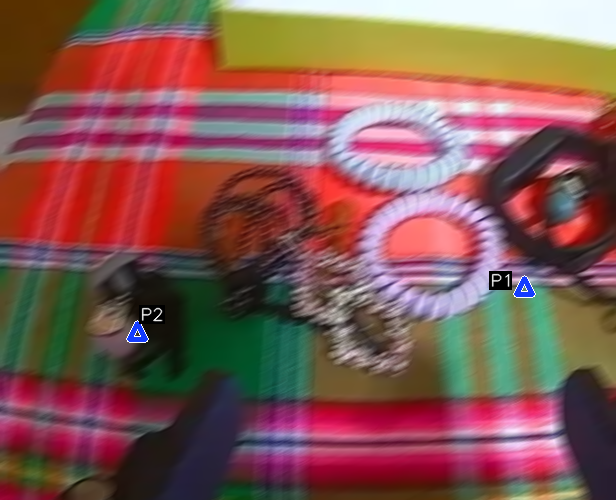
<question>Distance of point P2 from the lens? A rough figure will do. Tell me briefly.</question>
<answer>18 centimetres or so.</answer>
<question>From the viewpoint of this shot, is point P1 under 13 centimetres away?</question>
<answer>no</answer>
